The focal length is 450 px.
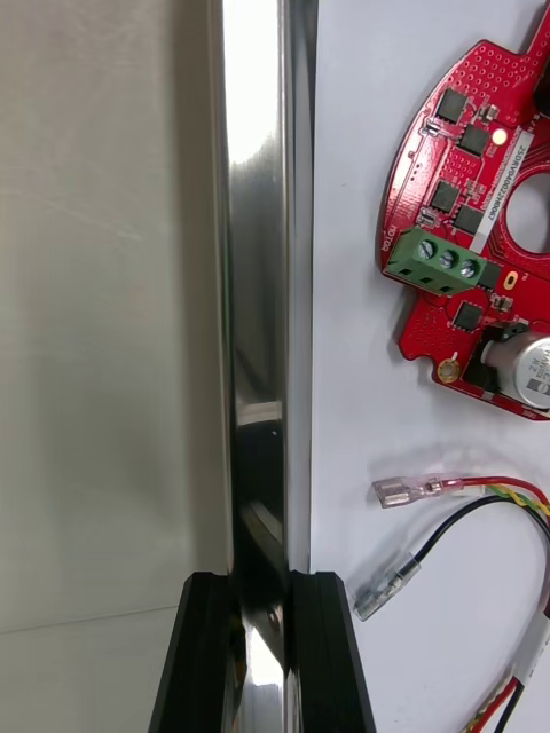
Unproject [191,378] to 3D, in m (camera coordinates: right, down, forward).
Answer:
(-0.017, 0.003, 0.107)

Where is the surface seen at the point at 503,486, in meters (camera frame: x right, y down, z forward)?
(0.072, 0.036, 0.136)

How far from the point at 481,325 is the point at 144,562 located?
10.9cm

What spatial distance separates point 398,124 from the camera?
105 millimetres

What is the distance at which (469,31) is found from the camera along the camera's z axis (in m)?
0.10

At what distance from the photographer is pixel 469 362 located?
4.83 inches

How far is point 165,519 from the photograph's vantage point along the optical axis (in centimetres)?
11.5

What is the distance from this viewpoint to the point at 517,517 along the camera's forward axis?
0.464 ft

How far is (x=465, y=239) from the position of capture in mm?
114

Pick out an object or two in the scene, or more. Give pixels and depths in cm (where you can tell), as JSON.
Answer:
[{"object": "round red circuit board", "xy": [471, 229], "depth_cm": 11.3}, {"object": "metal tray", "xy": [258, 286]}, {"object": "black cable", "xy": [444, 527]}]

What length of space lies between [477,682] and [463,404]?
10.6 cm

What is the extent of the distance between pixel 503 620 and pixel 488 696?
3.3 centimetres

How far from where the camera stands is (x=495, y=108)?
10.7cm

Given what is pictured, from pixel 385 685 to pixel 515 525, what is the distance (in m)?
0.07

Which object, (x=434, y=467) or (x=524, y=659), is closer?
(x=434, y=467)

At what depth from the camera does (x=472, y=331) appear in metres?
0.12

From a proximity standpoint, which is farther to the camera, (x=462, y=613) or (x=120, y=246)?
(x=462, y=613)

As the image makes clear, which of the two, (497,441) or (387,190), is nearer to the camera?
(387,190)
